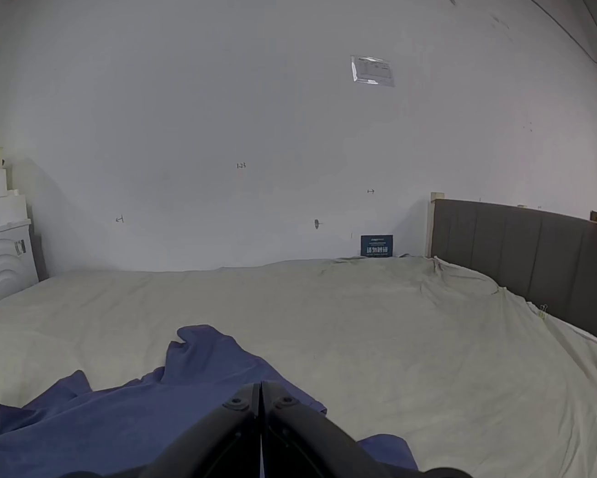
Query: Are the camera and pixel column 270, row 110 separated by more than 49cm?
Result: yep
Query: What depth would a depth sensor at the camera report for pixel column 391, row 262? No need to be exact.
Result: 113cm
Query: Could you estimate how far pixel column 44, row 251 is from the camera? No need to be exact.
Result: 106cm
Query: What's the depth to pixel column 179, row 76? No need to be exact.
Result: 104cm
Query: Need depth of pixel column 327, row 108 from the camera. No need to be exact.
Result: 116cm
